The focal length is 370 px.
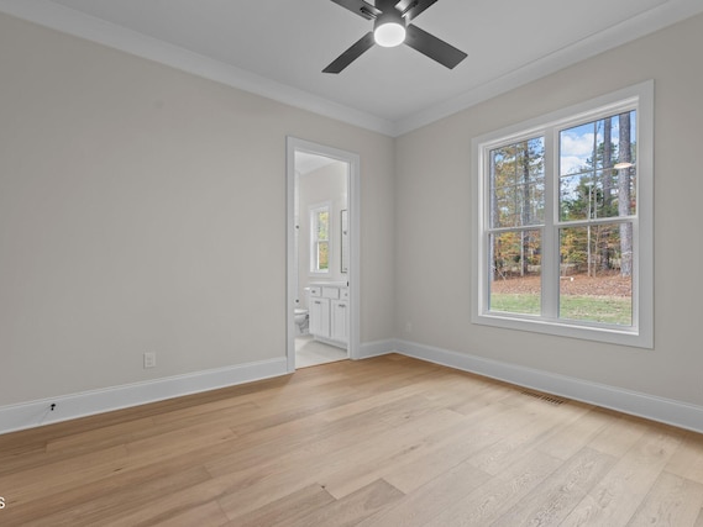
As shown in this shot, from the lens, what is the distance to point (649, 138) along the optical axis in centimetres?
263

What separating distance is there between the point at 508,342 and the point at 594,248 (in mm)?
1146

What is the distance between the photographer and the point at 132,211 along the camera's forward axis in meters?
2.95

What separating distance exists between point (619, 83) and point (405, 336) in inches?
129

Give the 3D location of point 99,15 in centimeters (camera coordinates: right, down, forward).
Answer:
(-183, -181, 271)

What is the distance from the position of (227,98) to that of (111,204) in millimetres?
1404

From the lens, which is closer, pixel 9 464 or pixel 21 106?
pixel 9 464

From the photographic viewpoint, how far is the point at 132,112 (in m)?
2.95

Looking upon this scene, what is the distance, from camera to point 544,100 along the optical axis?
3268 millimetres

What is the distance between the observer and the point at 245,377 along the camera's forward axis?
3518 millimetres

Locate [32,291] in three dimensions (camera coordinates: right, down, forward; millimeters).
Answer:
(-2191, 196, 2576)

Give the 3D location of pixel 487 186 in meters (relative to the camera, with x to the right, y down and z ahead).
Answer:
(1.43, -0.80, 3.81)

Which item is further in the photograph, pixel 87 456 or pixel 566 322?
pixel 566 322

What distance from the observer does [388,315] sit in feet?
15.6

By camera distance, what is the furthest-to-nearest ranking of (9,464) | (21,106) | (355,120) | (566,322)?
(355,120) → (566,322) → (21,106) → (9,464)

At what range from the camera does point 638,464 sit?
2.01m

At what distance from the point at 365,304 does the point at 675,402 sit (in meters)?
2.93

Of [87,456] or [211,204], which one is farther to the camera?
[211,204]

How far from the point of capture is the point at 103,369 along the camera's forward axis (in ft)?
9.28

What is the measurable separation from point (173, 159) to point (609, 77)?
3594 millimetres

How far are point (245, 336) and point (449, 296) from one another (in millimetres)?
2208

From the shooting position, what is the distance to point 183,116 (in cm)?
319

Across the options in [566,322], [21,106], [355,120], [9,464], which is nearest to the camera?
[9,464]
